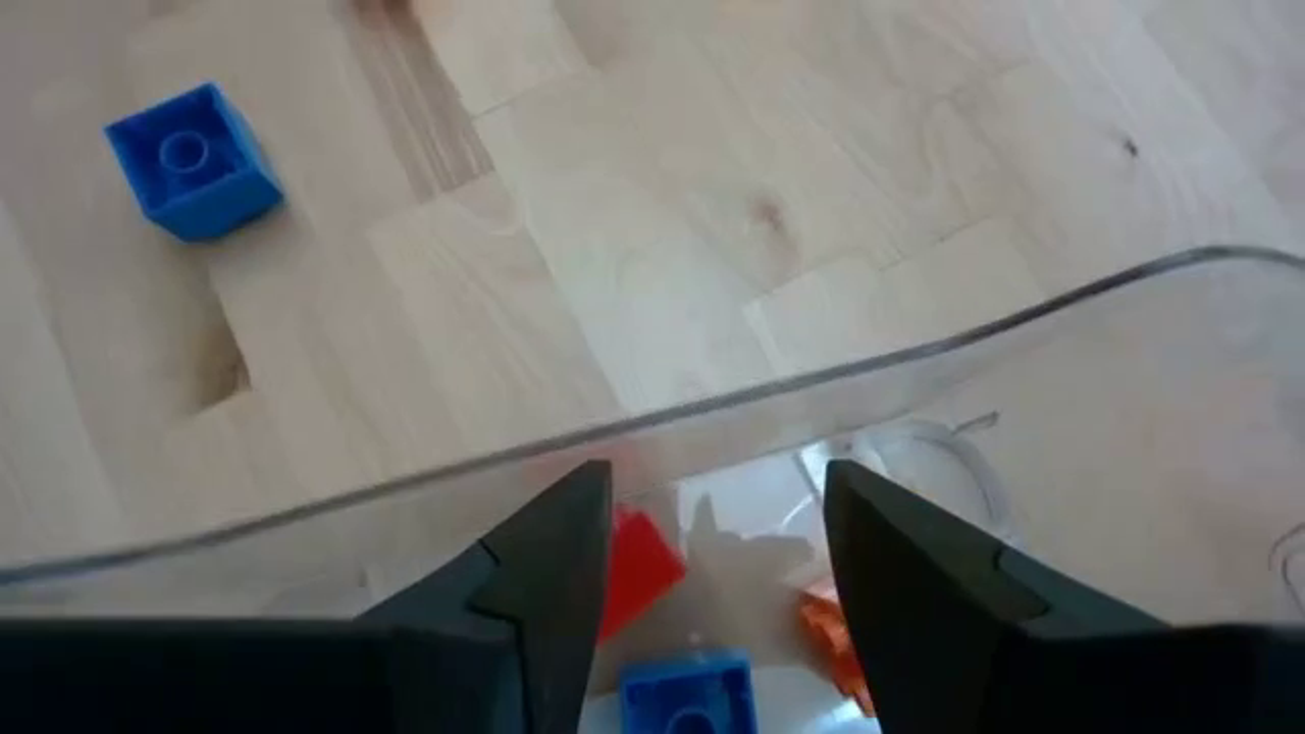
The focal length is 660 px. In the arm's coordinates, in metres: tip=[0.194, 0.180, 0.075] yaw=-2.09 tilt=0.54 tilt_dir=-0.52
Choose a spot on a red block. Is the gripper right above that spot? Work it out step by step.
Red block: pixel (645, 569)
Going straight down, the gripper lands at: (693, 487)
Error right in the image ≈ -0.013 m
Error up in the image ≈ -0.021 m
Image right, in the arm's axes = (cos(yaw), sin(yaw)) = (cos(-2.09), sin(-2.09)) = (-0.496, -0.868)
Image up, in the arm's axes = (-sin(yaw), cos(yaw)) = (0.868, -0.496)
Move = error right × image right + error up × image up = -0.013 × (-0.496, -0.868) + (-0.021) × (0.868, -0.496) = (-0.012, 0.022) m
Target = tip + move = (0.194, 0.180) + (-0.012, 0.022) = (0.182, 0.202) m
Distance to move = √((-0.012)² + 0.022²) = 0.025 m
Lined up (within 0.02 m)? 0.025 ≥ 0.02, so no
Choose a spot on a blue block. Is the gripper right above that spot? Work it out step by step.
Blue block: pixel (192, 162)
Going straight down, the gripper lands at: (693, 487)
Error right in the image ≈ -0.147 m
Error up in the image ≈ 0.094 m
Image right, in the arm's axes = (cos(yaw), sin(yaw)) = (cos(-2.09), sin(-2.09)) = (-0.496, -0.868)
Image up, in the arm's axes = (-sin(yaw), cos(yaw)) = (0.868, -0.496)
Move = error right × image right + error up × image up = -0.147 × (-0.496, -0.868) + 0.094 × (0.868, -0.496) = (0.155, 0.081) m
Target = tip + move = (0.194, 0.180) + (0.155, 0.081) = (0.349, 0.261) m
Distance to move = √(0.155² + 0.081²) = 0.175 m
Lined up (within 0.02 m)? 0.175 ≥ 0.02, so no
